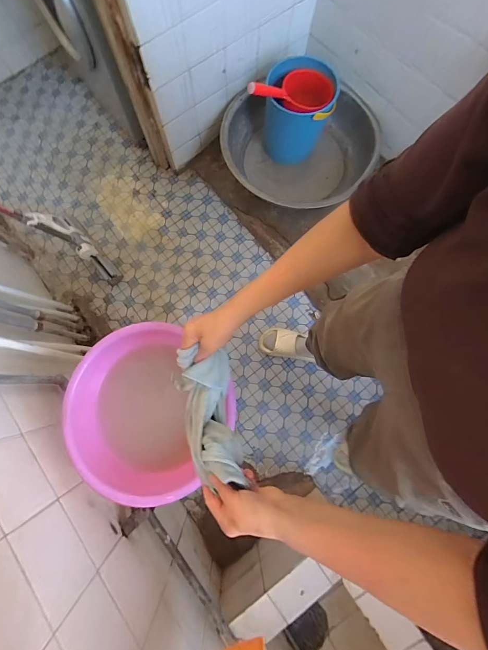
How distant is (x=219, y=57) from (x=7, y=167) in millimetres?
1126

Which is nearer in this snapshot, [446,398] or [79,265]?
[446,398]

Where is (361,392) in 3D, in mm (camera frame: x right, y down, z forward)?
(450, 250, 1301)

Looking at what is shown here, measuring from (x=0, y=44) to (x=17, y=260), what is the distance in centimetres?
110.0

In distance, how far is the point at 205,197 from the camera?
141.6 centimetres

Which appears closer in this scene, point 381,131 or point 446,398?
point 446,398

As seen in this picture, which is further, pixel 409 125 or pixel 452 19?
pixel 409 125

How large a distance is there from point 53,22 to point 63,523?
1702 millimetres

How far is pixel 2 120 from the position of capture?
4.744 feet

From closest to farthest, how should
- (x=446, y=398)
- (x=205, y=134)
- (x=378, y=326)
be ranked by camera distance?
(x=446, y=398), (x=378, y=326), (x=205, y=134)

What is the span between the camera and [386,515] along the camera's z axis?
122.9 cm

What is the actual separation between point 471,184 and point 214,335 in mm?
323

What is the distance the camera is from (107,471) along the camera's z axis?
0.677 metres

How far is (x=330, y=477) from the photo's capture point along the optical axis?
1.277 m

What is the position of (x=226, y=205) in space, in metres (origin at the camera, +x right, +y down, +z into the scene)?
(-0.088, -0.563, 1.409)

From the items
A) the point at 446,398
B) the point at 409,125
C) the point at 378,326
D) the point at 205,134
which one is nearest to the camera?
the point at 446,398

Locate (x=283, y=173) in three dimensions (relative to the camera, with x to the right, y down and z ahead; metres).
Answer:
(0.172, -0.699, 1.386)

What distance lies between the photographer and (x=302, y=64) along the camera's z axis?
1.107 metres

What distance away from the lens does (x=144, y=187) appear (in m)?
1.422

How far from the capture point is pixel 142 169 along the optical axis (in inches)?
56.30

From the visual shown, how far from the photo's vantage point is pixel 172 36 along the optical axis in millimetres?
881

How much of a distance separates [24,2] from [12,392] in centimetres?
169.9

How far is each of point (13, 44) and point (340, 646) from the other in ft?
9.215
